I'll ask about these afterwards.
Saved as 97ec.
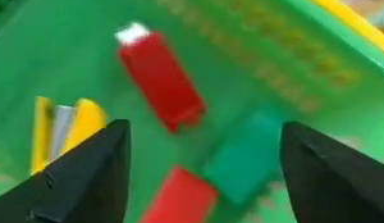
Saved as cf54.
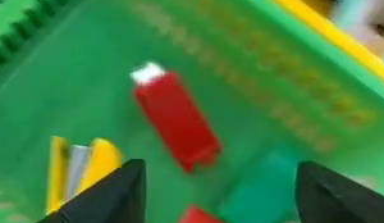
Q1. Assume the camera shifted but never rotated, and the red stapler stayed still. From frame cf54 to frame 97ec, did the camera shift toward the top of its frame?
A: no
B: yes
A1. A

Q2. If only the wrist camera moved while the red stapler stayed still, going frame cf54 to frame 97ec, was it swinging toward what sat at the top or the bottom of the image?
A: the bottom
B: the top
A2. A

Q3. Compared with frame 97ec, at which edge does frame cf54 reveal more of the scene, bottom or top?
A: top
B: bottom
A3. A

